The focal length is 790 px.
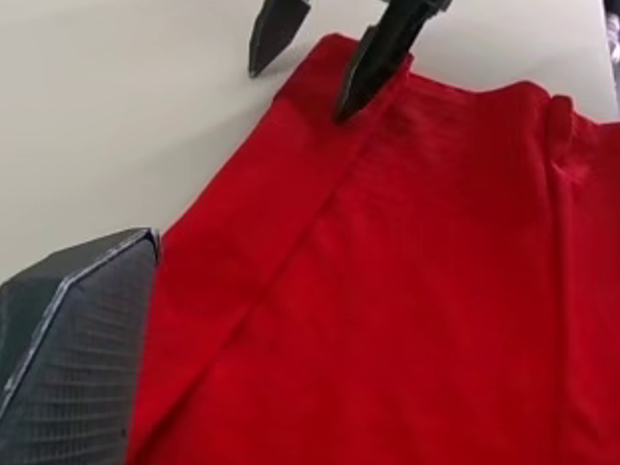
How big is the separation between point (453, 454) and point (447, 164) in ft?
0.52

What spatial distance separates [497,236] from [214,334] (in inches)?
5.47

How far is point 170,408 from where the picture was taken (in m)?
0.27

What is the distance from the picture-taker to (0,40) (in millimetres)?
423

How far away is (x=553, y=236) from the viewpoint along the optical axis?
0.36 m

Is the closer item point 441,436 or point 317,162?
point 441,436

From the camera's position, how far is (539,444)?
279 millimetres

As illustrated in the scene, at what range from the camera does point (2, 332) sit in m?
0.07

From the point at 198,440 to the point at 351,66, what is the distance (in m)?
0.20

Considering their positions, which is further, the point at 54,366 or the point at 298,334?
the point at 298,334

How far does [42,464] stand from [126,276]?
0.088 feet

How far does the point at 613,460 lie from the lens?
0.28 m

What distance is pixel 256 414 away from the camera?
27.4cm

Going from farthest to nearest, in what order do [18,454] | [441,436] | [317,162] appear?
[317,162], [441,436], [18,454]

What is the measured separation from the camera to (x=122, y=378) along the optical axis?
0.286ft

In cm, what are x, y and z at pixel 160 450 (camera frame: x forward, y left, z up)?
(26.1, 4.8, -7.0)

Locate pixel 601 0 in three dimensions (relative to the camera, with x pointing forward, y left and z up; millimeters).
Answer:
(549, -211, 168)

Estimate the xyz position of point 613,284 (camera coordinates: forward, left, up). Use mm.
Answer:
(342, -134, -23)

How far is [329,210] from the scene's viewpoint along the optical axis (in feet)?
1.16

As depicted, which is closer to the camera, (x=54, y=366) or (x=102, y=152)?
(x=54, y=366)

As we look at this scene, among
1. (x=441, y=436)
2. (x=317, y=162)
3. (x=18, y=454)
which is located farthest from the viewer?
(x=317, y=162)

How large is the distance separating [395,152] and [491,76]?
0.345 feet

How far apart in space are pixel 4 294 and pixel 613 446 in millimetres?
259
